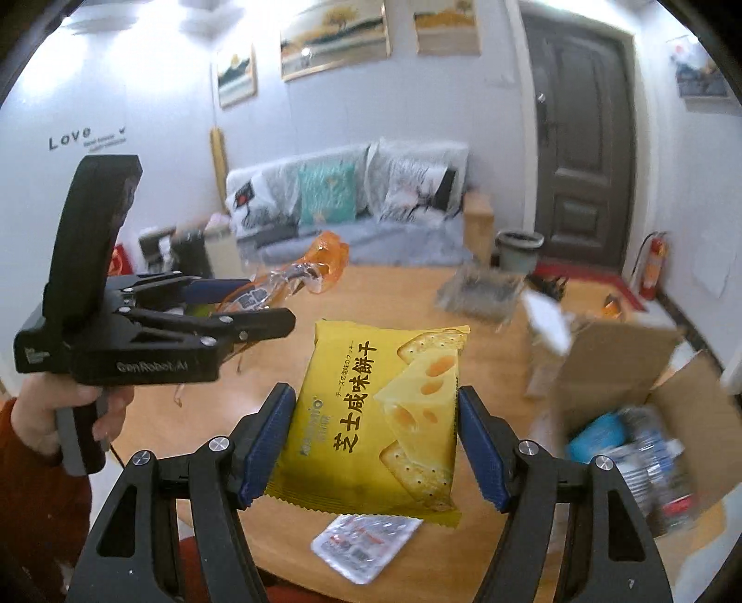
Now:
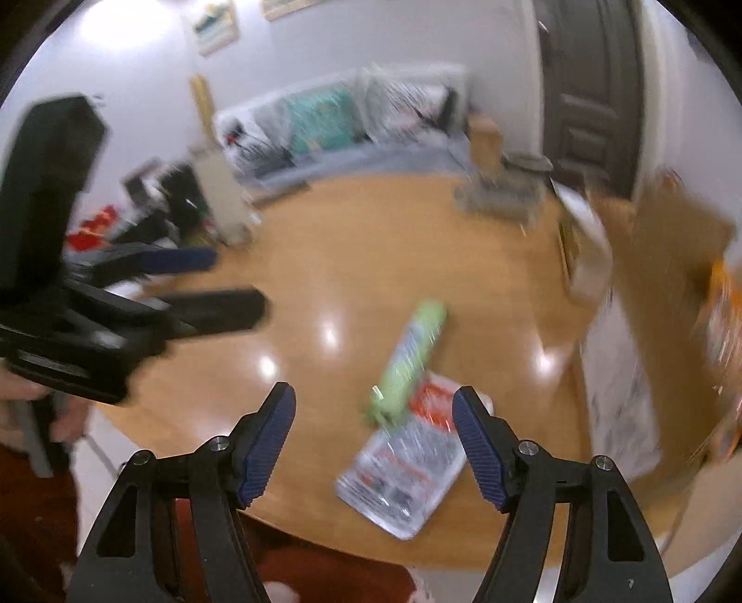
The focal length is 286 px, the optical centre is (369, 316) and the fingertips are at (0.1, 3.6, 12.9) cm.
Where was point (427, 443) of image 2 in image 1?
[384, 517]
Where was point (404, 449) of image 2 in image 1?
[365, 521]
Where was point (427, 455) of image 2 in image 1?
[382, 526]
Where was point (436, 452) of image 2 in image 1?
[390, 524]
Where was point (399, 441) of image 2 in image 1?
[361, 516]
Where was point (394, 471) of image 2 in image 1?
[357, 536]
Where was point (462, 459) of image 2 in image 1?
[410, 530]
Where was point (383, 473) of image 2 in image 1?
[348, 536]
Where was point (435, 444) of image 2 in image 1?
[390, 518]
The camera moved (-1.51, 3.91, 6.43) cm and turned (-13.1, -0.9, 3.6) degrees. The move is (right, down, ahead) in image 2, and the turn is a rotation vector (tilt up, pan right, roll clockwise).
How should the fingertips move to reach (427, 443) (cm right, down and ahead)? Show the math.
Match in image 1: (384, 517)
Lens distortion: noticeable, but triangulation still works here
With the camera's turn undone = (384, 517) rotated by (13.1, 0.9, -3.6) degrees = (396, 430)
Shift in x = 396 - 427 = -31 px
Pixels from centre = 396 - 369 = 27 px
Depth = (focal length * move right - pixels from centre * move ahead) / shift = (286 * (-1.51) - 27 * 6.43) / (-31) = (-431.86 - 173.61) / (-31) = -605.47 / (-31) = 19.5 cm
Right of the camera ≈ 4.3 cm
Down from the camera ≈ 9.5 cm
From the fingertips = (right, down, depth) - fingertips = (4.3, 9.5, 19.5) - (0.1, 3.6, 12.9) = (4.2, 5.9, 6.6) cm
Is that point where the fingertips would close? no
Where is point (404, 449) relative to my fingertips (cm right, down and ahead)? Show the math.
Match in image 1: (365, 521)
Lens distortion: noticeable, but triangulation still works here
With the camera's turn undone = (365, 521) rotated by (13.1, 0.9, -3.6) degrees = (379, 434)
Shift in x = 379 - 404 = -25 px
Pixels from centre = 379 - 369 = 10 px
Depth = (focal length * move right - pixels from centre * move ahead) / shift = (286 * (-1.51) - 10 * 6.43) / (-25) = (-431.86 - 64.3) / (-25) = -496.16 / (-25) = 19.8 cm
Right of the camera ≈ 2.6 cm
Down from the camera ≈ 10.0 cm
From the fingertips = (right, down, depth) - fingertips = (2.6, 10.0, 19.8) - (0.1, 3.6, 12.9) = (2.5, 6.4, 6.9) cm
Is that point where the fingertips would close? no
